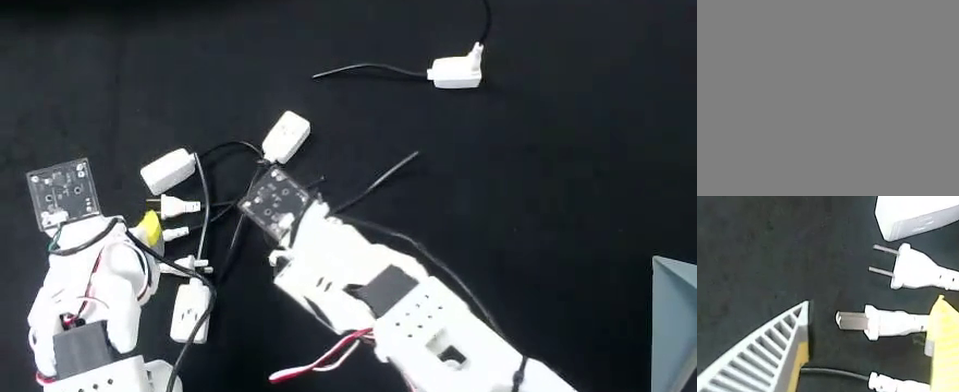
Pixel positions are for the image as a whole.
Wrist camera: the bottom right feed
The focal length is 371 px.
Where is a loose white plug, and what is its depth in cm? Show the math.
Location: (881, 323)
Edge pixels: (878, 338), (883, 309)
Span in pixels = √((883 - 878)² + (338 - 309)²) = 29 px
Actual span ≈ 1.5 cm
Distance = focal length · actual span / span in pixels = 371 · 1.5 / 29 = 19.2 cm
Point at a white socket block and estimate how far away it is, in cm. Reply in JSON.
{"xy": [926, 204], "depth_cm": 19.3}
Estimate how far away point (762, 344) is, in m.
0.108
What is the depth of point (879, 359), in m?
0.191
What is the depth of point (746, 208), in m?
0.223
